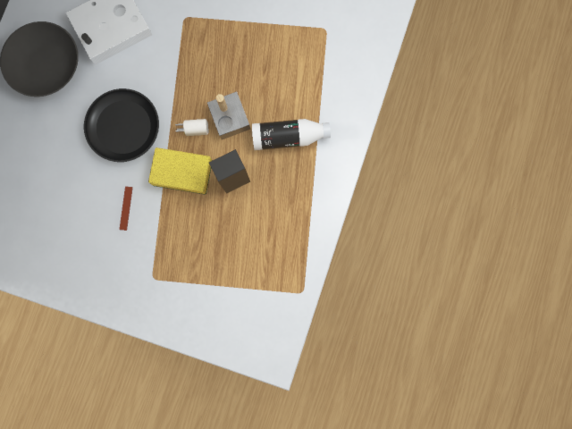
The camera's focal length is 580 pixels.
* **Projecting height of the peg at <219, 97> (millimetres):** 59
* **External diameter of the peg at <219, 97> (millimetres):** 15
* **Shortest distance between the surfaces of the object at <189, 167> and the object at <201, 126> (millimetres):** 36
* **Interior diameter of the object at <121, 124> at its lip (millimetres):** 140
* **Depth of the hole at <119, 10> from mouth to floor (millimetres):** 12
